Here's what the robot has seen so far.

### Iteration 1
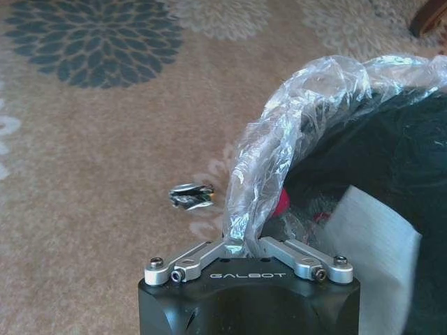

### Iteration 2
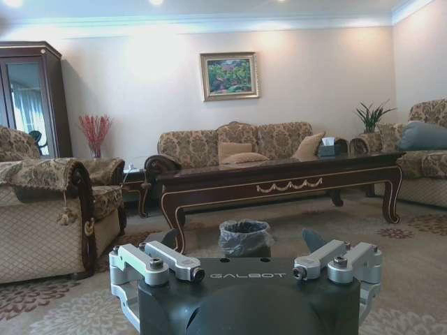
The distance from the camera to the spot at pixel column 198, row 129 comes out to 361.5 cm.
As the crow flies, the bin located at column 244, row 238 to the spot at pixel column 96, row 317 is 68.9 cm.
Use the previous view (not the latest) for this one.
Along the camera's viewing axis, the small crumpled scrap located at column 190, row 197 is 46.6 cm out.
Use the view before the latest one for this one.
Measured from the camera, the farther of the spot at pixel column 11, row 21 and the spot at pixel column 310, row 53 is the spot at pixel column 310, row 53.
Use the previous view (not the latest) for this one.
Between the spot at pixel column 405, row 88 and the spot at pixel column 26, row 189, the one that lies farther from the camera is the spot at pixel column 26, row 189.
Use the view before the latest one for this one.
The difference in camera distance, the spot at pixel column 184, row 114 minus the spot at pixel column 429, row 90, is 41.1 cm.
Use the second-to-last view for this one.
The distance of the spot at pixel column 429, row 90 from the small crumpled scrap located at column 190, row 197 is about 35.6 cm.
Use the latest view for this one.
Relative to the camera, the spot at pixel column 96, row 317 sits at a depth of 111.1 cm.
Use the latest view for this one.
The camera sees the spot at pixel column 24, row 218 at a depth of 140.9 cm.
